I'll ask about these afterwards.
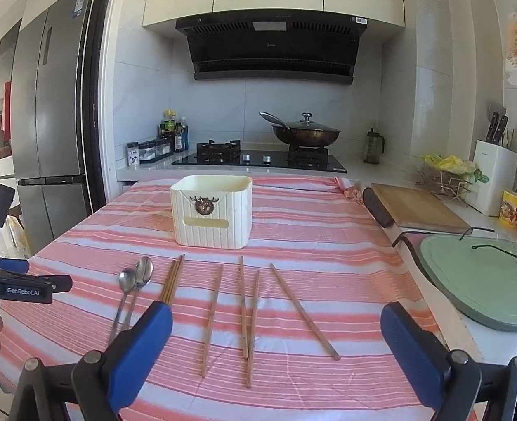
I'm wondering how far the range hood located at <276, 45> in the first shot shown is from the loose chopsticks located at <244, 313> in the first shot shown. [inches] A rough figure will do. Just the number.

50

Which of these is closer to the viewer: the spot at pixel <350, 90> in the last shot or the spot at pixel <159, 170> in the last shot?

spot at pixel <159, 170> in the last shot

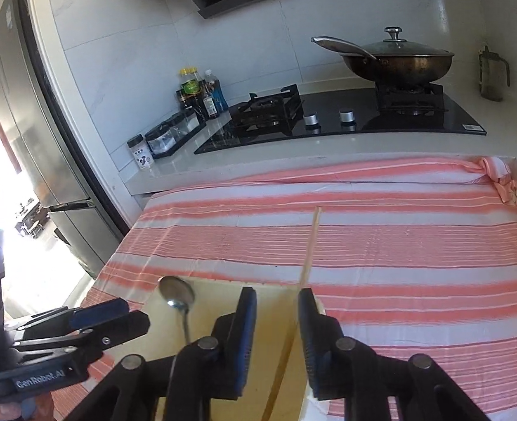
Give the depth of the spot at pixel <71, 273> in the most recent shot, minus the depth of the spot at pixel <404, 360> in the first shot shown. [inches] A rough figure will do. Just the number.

73

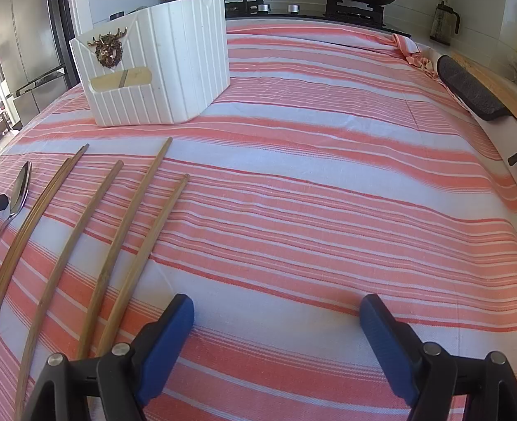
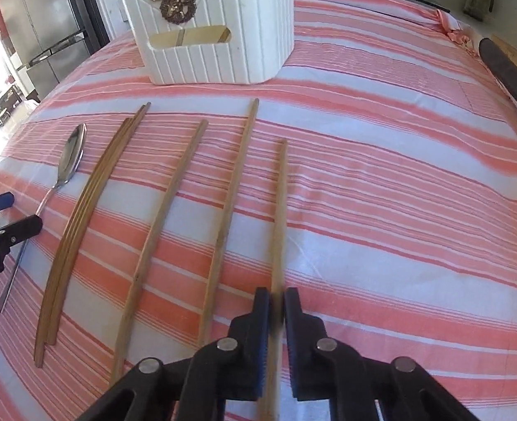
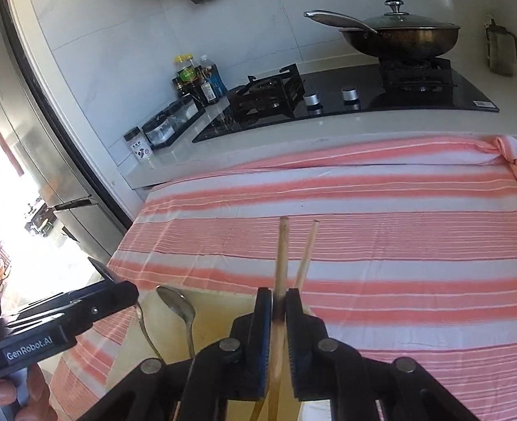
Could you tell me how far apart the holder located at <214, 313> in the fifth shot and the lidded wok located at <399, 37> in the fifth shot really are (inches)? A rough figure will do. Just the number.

23

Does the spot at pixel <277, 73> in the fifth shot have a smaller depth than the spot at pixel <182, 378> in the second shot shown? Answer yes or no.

no

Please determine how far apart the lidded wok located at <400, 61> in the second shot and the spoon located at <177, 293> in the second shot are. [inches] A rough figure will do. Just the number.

24

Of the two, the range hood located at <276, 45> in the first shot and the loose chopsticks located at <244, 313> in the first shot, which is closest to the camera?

loose chopsticks

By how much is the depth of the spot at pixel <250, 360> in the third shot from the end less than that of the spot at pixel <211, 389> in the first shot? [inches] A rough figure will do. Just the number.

5

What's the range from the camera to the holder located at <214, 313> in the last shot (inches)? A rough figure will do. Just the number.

7

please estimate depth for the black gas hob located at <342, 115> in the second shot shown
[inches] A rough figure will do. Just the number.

21

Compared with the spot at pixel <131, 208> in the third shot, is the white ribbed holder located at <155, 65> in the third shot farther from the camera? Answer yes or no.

yes

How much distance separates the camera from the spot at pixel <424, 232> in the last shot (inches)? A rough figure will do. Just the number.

11

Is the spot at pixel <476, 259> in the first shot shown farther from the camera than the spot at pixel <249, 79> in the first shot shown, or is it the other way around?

spot at pixel <249, 79> in the first shot shown

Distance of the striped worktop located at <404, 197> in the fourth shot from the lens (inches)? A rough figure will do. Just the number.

6

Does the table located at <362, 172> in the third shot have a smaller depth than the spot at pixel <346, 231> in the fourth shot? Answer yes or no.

no

